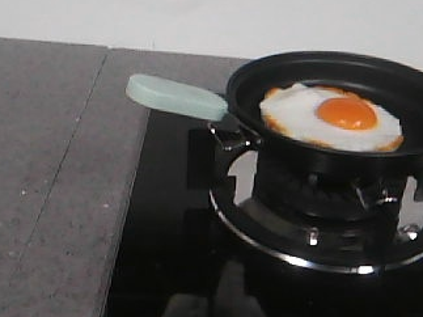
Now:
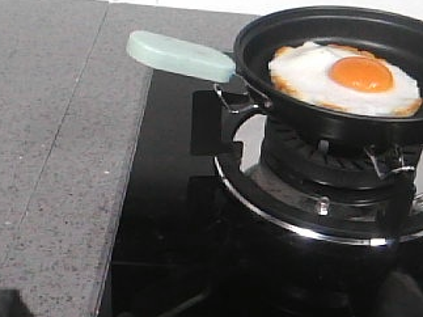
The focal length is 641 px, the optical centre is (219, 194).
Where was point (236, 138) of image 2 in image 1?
[229, 172]
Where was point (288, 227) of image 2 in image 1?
[280, 256]
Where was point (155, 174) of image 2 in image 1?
[152, 208]
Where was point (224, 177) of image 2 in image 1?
[218, 210]
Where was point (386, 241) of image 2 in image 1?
[373, 269]
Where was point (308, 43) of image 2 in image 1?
[296, 85]
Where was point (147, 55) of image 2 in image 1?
[145, 97]
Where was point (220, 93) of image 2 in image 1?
[214, 131]
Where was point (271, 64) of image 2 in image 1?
[262, 104]
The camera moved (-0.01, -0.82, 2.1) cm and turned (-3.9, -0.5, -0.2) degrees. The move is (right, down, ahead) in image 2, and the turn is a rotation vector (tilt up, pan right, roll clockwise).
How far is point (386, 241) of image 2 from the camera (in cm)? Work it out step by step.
In image 1: (373, 269)
Lens distortion: small
With the camera's turn undone = (373, 269) rotated by (3.9, 0.5, 0.2) degrees = (378, 226)
Parallax in y = 226 - 241 = -15 px
Pixels from centre = 226 - 194 = 32 px
Depth = (focal length × move down - pixels from centre × move ahead) / parallax = (641 × (-0.82) - 32 × 2.1) / (-15) = (-525.62 - 67.2) / (-15) = -592.82 / (-15) = 39.5 cm
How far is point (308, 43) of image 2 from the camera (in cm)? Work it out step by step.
In image 1: (296, 85)
Lens distortion: small
With the camera's turn undone = (296, 85) rotated by (3.9, 0.5, 0.2) degrees = (303, 40)
Parallax in x = 303 - 308 = -5 px, too small to triangulate
Depth by eye ≈ 46.2 cm
